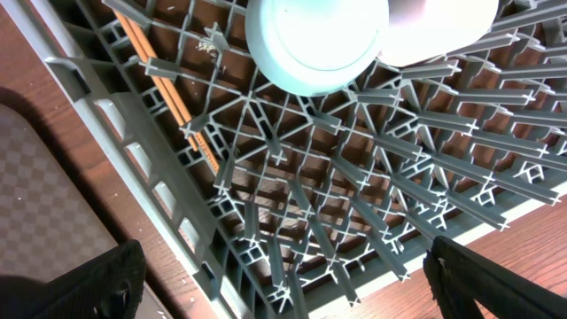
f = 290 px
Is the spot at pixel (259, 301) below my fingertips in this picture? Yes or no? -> Yes
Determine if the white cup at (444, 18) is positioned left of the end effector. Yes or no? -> No
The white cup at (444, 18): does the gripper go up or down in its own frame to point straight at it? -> Up
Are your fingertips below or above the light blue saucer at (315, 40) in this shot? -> Below
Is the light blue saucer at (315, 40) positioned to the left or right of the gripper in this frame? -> Right
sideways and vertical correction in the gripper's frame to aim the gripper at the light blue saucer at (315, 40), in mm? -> Right by 24 mm, up by 63 mm
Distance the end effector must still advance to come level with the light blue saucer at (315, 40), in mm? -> 155 mm
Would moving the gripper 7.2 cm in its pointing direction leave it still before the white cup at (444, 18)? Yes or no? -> Yes
